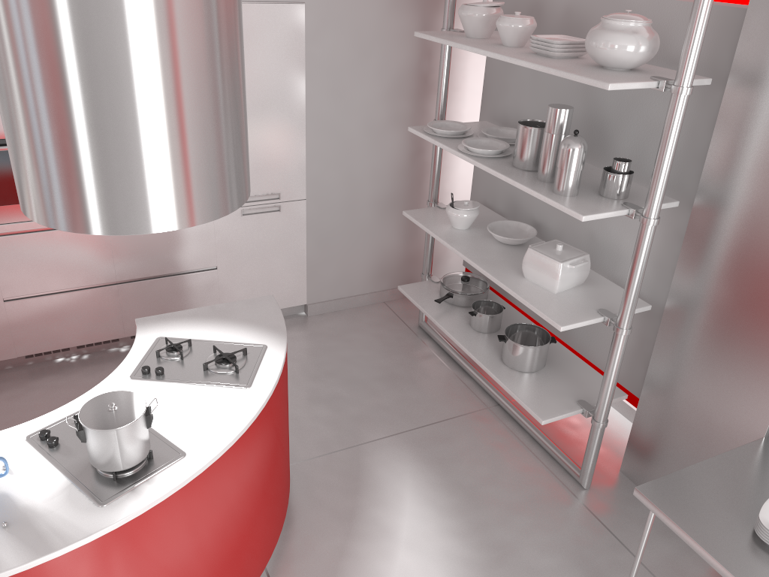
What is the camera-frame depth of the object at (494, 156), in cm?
340.3
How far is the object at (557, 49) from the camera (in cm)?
296.6
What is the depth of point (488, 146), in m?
3.376
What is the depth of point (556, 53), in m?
2.959
